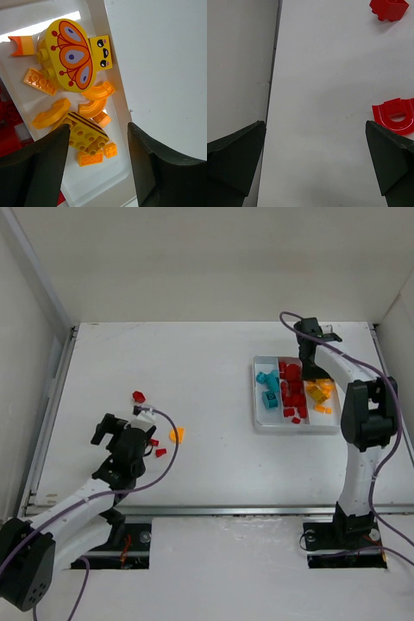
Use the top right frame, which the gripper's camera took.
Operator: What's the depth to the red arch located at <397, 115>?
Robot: 17.4 cm
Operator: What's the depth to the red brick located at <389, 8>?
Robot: 18.8 cm
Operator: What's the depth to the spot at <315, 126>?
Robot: 26.8 cm
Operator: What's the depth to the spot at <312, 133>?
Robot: 26.9 cm
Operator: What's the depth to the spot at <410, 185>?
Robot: 7.3 cm
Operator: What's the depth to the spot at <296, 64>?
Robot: 33.3 cm
